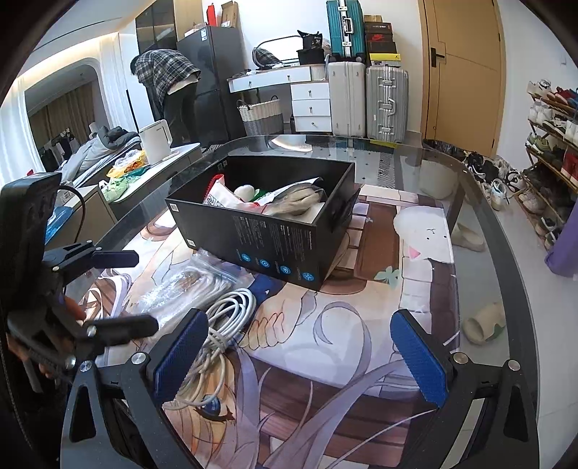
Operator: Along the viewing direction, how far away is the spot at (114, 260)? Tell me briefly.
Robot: It's roughly 16.6 cm from the lens.
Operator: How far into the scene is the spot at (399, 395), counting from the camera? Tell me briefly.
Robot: It's about 12.0 cm away.
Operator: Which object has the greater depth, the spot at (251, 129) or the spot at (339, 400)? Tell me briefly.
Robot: The more distant is the spot at (251, 129).
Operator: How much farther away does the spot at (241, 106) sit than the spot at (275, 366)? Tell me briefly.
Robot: That's about 136.8 cm.
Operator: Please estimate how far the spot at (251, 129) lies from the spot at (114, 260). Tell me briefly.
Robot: Looks like 182.4 cm.
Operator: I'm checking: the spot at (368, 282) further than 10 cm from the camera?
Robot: Yes
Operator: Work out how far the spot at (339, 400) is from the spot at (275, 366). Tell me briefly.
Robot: My estimate is 5.4 cm.
